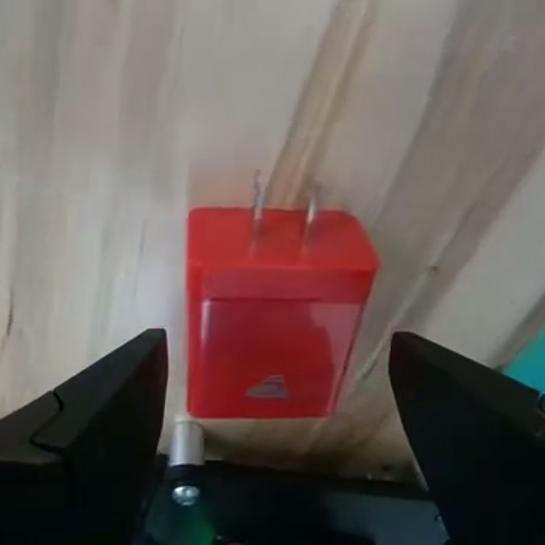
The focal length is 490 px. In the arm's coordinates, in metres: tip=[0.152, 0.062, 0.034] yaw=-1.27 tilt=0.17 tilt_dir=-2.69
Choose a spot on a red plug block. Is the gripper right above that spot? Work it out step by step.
Red plug block: pixel (279, 273)
Spot straight below the gripper: (275, 318)
Error right in the image ≈ 0.000 m
Error up in the image ≈ 0.014 m
Image right, in the arm's axes = (cos(yaw), sin(yaw)) = (cos(-1.27), sin(-1.27)) = (0.296, -0.955)
Image up, in the arm's axes = (-sin(yaw), cos(yaw)) = (0.955, 0.296)
Move = error right · image right + error up · image up = 0.000 · (0.296, -0.955) + 0.014 · (0.955, 0.296) = (0.013, 0.004) m
Target = tip + move = (0.152, 0.062) + (0.013, 0.004) = (0.165, 0.066) m
Distance to move = √(0.013² + 0.004²) = 0.014 m
Lined up (within 0.02 m)? 0.014 < 0.02, so yes
